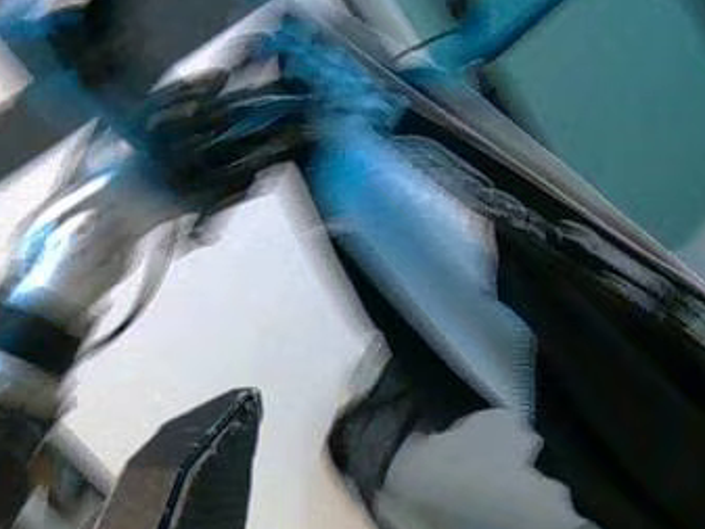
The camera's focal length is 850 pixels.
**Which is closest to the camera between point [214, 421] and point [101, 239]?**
Point [214, 421].

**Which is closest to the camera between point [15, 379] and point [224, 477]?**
Point [224, 477].

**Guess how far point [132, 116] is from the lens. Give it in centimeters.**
47.8 centimetres.

